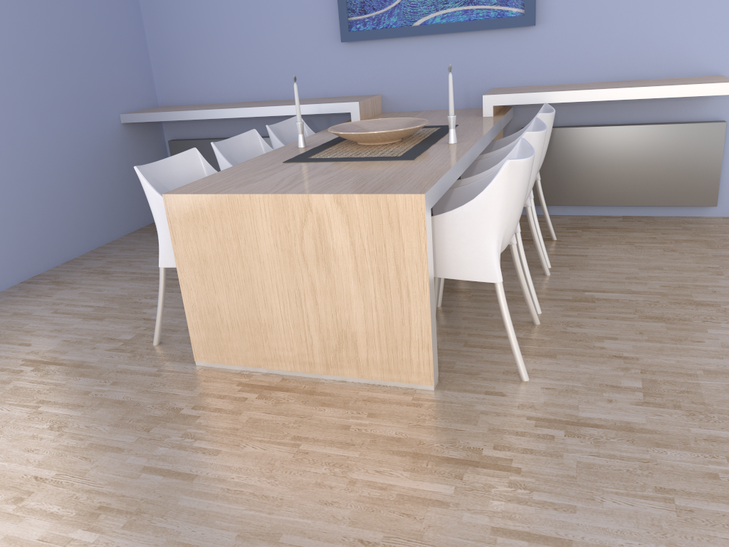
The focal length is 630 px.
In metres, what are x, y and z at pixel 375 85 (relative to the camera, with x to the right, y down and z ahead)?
(0.08, -1.28, 4.31)

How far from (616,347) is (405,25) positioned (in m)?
2.56

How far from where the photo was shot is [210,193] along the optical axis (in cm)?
229

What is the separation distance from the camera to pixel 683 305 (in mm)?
2754

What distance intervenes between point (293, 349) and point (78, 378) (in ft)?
3.02

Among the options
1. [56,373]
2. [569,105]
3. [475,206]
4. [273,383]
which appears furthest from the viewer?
[569,105]

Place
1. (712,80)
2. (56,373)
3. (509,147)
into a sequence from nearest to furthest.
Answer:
(56,373), (509,147), (712,80)

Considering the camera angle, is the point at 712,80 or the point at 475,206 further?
the point at 712,80

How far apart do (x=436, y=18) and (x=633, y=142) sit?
144 centimetres

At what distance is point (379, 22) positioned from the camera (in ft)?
13.4

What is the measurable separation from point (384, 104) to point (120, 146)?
192 cm

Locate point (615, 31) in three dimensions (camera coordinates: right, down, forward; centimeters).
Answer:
(148, -143, 373)

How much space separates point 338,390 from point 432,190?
803 millimetres

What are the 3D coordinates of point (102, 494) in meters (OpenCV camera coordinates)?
(-0.77, 0.65, 1.86)

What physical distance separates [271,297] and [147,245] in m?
2.30

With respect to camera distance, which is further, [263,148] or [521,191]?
[263,148]

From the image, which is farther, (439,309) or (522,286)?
(439,309)

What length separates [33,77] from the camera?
382cm

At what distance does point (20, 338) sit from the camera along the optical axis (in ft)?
9.83

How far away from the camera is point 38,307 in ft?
11.1

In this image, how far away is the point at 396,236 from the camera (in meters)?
2.09

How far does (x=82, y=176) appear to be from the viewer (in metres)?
4.21

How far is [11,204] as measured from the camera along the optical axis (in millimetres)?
3706
